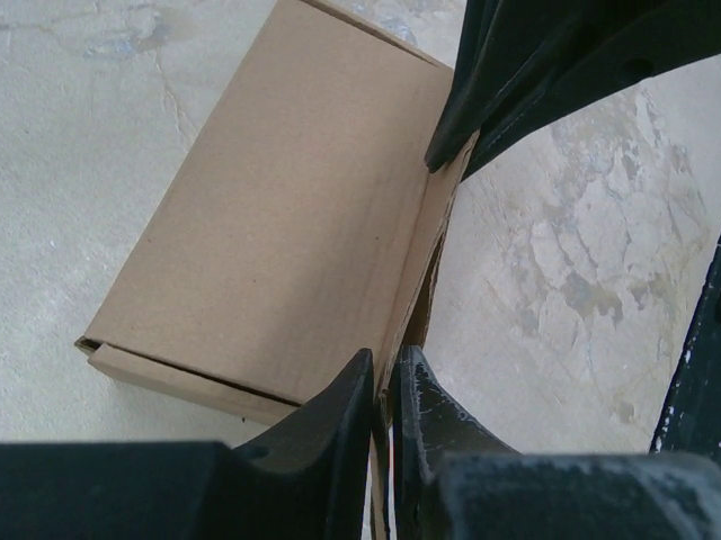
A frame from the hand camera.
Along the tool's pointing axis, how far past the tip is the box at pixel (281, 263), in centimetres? 4 cm
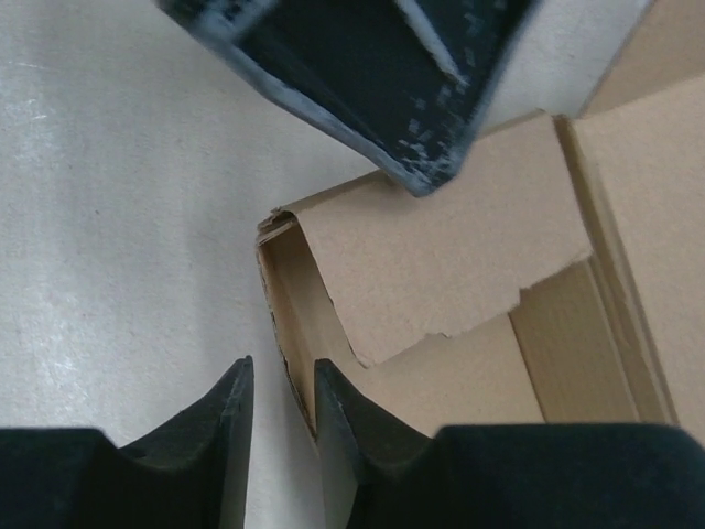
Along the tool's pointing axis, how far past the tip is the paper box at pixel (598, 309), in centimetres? 2 cm
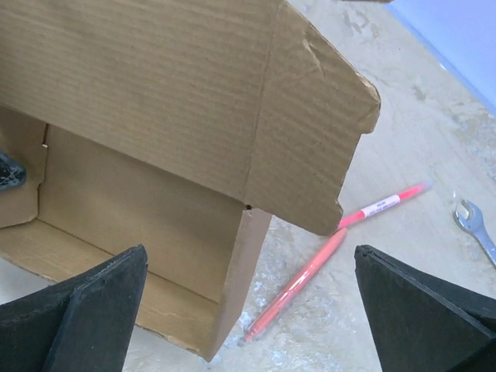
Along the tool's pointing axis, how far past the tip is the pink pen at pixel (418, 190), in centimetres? 18 cm
